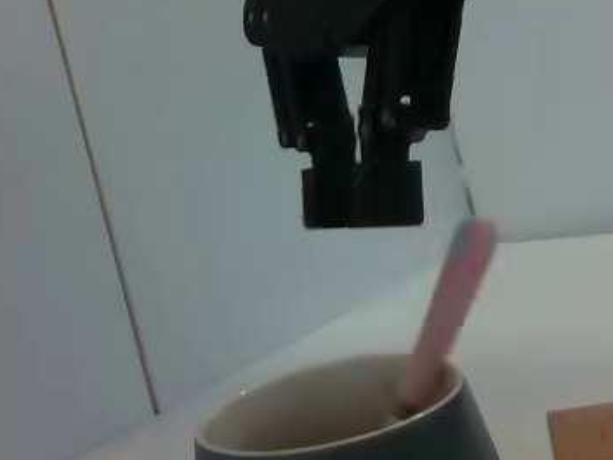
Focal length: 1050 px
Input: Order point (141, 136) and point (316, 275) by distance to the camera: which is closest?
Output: Point (141, 136).
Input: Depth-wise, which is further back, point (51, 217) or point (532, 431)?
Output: Point (51, 217).
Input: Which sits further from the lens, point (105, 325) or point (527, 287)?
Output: Point (527, 287).
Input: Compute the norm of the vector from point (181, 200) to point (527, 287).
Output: 23.3 cm.
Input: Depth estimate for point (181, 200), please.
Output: 63.2 cm.
